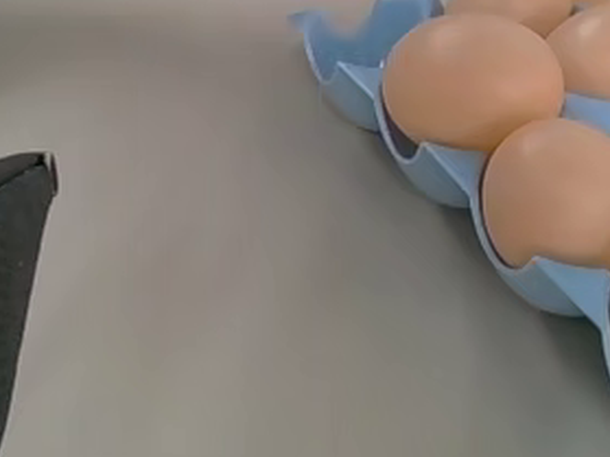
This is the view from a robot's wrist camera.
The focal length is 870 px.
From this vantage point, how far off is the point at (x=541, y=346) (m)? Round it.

about 0.22 m

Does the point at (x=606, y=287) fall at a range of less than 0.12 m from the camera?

nope

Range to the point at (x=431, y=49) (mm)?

about 231 mm

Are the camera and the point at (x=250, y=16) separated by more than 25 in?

nope

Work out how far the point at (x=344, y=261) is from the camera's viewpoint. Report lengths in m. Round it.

about 0.24 m

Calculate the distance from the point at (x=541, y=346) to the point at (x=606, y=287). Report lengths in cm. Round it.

about 4 cm

